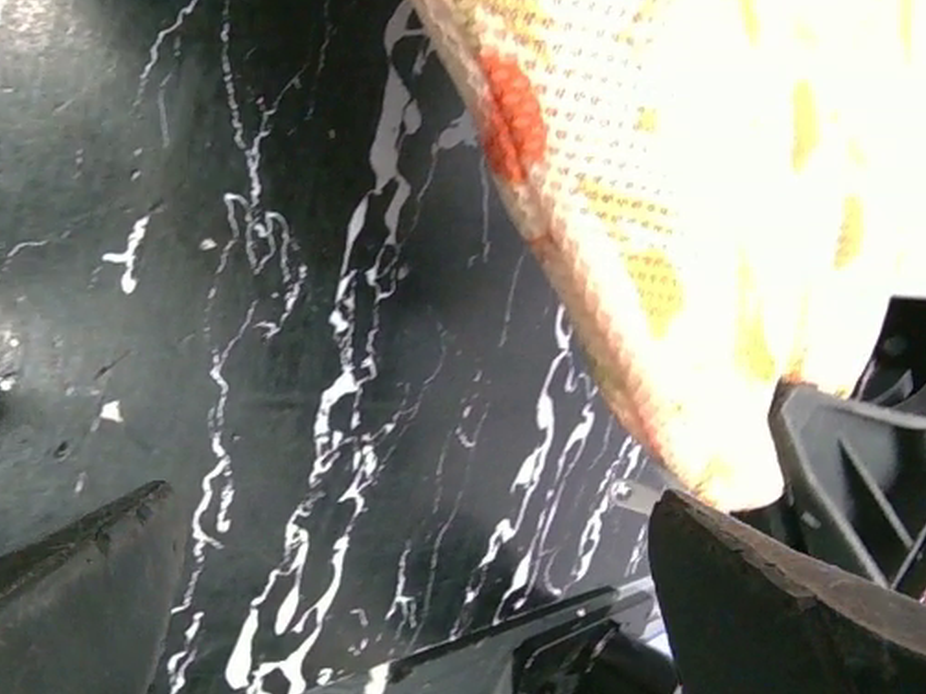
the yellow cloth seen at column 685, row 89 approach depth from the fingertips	5.8 cm.
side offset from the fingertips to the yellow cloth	Right 5.0 cm.
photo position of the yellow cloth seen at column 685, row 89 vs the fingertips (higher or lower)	Higher.
